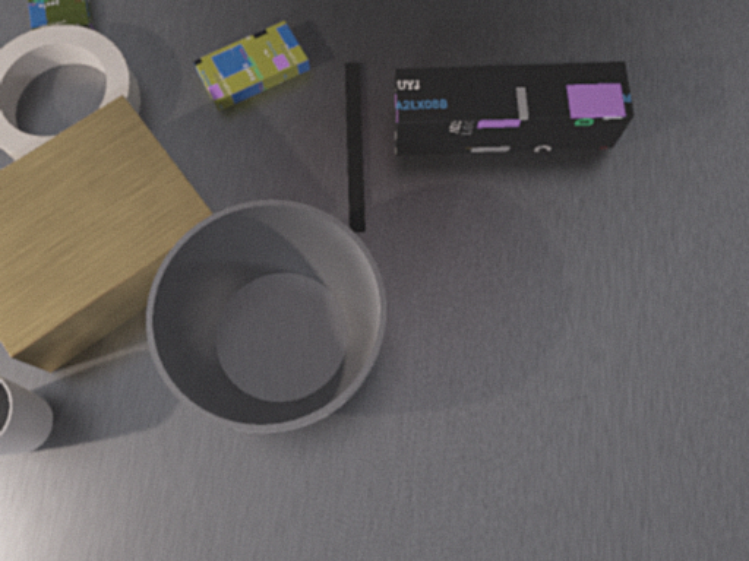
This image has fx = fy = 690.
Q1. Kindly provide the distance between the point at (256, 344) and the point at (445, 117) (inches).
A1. 7.6

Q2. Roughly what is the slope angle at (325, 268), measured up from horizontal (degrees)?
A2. 60

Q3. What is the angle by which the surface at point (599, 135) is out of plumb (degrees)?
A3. 0

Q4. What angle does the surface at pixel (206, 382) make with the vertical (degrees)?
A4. 26

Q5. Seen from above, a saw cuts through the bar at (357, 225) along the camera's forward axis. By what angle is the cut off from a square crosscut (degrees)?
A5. 88

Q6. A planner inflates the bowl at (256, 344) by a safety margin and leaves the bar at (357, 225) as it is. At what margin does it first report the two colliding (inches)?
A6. 1.4

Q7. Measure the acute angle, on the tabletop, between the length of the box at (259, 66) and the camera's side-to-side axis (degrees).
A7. 28

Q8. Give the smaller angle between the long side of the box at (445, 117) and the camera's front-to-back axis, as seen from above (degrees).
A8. 90

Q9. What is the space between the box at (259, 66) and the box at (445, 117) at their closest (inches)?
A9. 2.7

